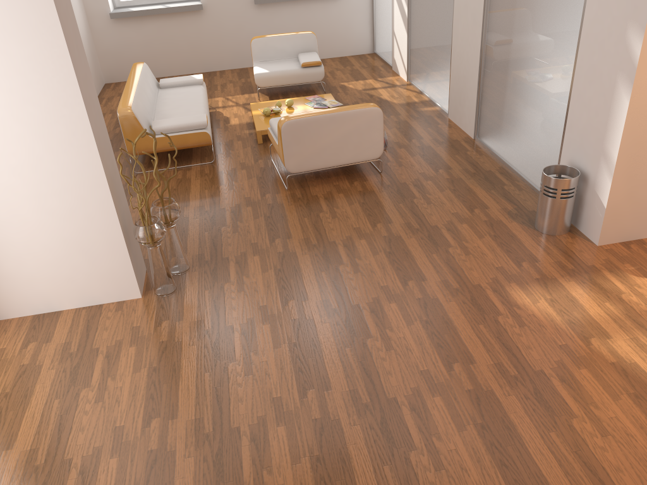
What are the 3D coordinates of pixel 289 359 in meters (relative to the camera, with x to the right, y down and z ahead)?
(-0.19, 0.66, 3.16)

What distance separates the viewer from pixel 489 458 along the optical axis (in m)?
2.52

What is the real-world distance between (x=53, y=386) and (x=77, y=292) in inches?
28.8

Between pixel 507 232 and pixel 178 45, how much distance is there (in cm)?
640

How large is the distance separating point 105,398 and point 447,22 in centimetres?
504

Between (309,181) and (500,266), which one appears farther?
(309,181)

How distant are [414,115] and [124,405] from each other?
4.72 meters

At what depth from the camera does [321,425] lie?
9.00ft

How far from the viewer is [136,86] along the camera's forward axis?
590 cm

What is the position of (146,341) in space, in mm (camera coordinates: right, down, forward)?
(-1068, 596, 3375)

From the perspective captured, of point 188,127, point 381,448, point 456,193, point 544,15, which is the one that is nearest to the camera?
point 381,448

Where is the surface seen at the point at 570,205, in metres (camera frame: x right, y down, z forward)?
(1.75, -0.26, 3.96)

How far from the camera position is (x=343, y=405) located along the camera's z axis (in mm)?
2846

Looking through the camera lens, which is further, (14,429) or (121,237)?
(121,237)

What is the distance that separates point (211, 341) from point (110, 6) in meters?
6.82

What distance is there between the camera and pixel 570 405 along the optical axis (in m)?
2.74

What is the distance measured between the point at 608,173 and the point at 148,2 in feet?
24.1

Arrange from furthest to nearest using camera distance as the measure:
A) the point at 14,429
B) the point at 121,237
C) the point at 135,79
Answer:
the point at 135,79
the point at 121,237
the point at 14,429

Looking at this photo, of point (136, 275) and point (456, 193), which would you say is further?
point (456, 193)

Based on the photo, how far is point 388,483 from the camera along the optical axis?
2.45 m

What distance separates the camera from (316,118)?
4702 millimetres

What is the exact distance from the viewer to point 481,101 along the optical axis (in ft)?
17.9

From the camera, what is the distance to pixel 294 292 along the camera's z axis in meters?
3.70
